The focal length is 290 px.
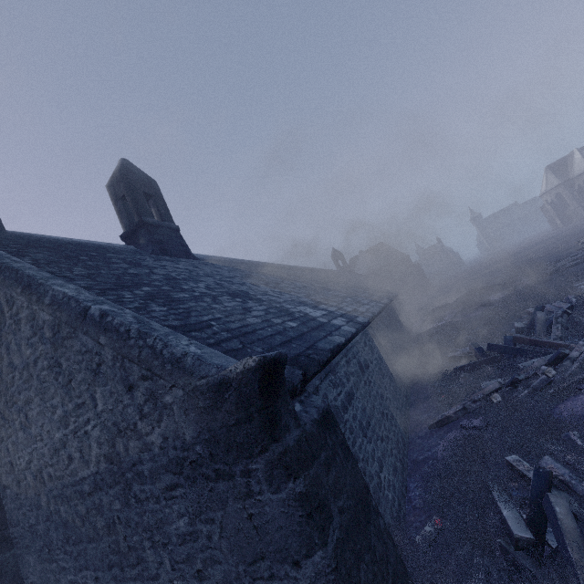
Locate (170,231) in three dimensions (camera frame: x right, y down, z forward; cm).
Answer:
(-496, -247, 1190)

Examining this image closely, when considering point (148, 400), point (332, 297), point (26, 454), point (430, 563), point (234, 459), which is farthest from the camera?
point (332, 297)

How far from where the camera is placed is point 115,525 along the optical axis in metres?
3.32

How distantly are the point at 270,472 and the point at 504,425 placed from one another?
15.1 feet

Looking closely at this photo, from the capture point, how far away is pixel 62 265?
5719 mm

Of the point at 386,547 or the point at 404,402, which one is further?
the point at 404,402

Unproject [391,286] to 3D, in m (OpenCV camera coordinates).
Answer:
(10.98, -0.56, 32.38)

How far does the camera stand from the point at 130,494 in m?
3.16

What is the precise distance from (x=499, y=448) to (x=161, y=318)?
5.52 meters

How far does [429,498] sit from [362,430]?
1.25 m

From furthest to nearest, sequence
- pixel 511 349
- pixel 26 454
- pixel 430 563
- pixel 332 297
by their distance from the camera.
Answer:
pixel 332 297, pixel 511 349, pixel 26 454, pixel 430 563

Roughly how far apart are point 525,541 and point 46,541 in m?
6.02

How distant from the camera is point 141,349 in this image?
295 cm

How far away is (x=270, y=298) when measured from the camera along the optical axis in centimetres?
784

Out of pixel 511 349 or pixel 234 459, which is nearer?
pixel 234 459

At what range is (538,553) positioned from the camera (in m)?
2.86

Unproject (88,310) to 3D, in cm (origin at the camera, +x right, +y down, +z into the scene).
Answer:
(-237, 22, 339)

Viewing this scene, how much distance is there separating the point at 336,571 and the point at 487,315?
52.2 feet

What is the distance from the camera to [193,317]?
4707mm

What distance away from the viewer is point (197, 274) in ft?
28.3

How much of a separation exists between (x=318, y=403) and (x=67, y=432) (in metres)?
3.11

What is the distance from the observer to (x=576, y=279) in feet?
42.2

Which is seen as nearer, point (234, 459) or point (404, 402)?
point (234, 459)
